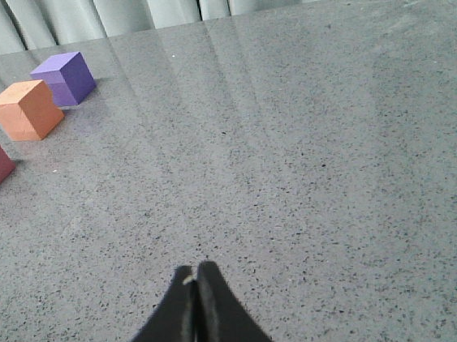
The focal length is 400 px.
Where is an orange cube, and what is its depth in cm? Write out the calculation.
Pixel: (24, 111)
Opposite edges: (9, 86), (46, 135)
Size in pixels = sqrt((46 - 9)^2 + (135 - 86)^2) = 61 px
True size ≈ 8.8 cm
Distance = focal length * true size / size in pixels = 400 * 8.8 / 61 = 57.7 cm
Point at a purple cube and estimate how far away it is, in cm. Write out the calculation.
Pixel: (64, 72)
Opposite edges: (49, 57), (84, 97)
Size in pixels = sqrt((84 - 49)^2 + (97 - 57)^2) = 53 px
True size ≈ 7.9 cm
Distance = focal length * true size / size in pixels = 400 * 7.9 / 53 = 59.6 cm
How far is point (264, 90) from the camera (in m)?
0.49
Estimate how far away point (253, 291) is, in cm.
28.4
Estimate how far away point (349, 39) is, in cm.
52.7
